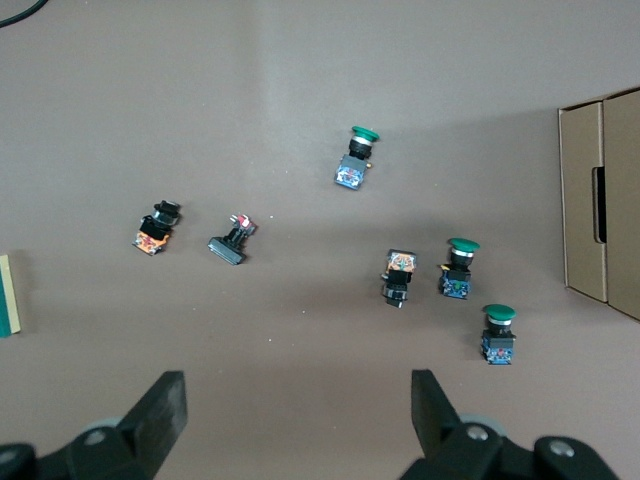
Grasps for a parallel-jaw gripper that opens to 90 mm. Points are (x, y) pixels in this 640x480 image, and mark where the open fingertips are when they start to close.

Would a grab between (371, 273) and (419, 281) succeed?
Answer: Yes

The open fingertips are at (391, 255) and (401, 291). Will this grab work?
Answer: No

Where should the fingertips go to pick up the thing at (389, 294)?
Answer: [[375, 272], [415, 280]]

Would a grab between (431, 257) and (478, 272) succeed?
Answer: Yes

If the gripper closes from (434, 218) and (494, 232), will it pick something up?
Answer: No

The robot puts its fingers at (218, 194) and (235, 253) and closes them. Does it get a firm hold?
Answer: No

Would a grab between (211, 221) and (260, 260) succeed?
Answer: Yes

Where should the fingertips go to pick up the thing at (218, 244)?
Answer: [[225, 212], [242, 267]]

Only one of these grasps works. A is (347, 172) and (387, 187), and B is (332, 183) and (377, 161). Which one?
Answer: B

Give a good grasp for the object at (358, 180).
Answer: [[337, 152], [377, 166]]

